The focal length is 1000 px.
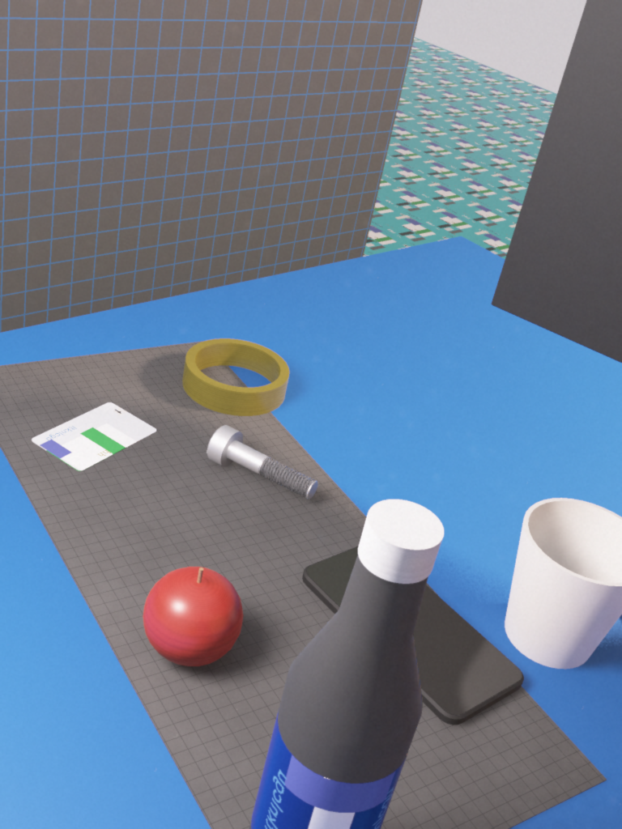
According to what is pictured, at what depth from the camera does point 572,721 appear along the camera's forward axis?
0.631 metres

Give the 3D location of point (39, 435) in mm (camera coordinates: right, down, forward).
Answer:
(-211, 17, 776)

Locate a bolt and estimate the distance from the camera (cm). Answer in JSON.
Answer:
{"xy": [257, 462], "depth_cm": 76.7}

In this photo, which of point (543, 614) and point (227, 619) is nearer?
point (227, 619)

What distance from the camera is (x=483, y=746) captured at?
1.967 ft

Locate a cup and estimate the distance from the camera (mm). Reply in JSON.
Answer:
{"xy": [560, 598], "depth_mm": 629}

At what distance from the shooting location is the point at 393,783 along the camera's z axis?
43.6 centimetres

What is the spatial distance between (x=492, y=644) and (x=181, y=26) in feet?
2.420

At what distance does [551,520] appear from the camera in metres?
0.686

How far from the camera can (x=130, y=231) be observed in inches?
45.57

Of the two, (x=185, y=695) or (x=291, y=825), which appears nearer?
(x=291, y=825)

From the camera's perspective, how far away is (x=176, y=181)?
3.826ft

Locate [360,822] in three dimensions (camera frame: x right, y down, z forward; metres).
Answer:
(0.022, 0.178, 0.437)

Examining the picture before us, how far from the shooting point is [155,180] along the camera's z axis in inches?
45.05

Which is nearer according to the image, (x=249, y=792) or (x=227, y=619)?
(x=249, y=792)

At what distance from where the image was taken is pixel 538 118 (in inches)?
191.74

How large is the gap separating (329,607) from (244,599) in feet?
0.188

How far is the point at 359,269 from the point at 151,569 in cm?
58.8

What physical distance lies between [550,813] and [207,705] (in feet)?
0.673
